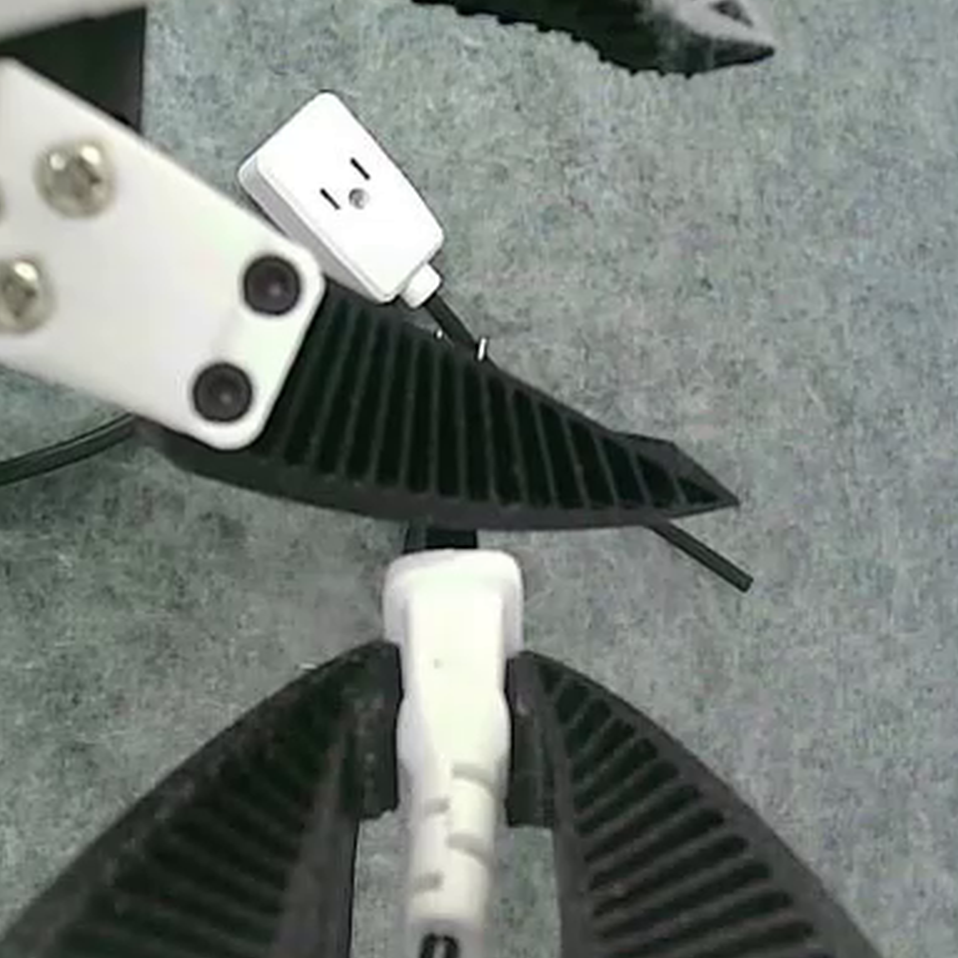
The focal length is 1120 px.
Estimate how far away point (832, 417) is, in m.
0.38
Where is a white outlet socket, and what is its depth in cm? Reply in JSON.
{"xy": [343, 195], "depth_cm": 29.0}
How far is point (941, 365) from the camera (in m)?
0.40
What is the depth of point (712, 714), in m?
0.35
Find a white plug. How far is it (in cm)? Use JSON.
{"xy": [457, 764], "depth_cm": 11.8}
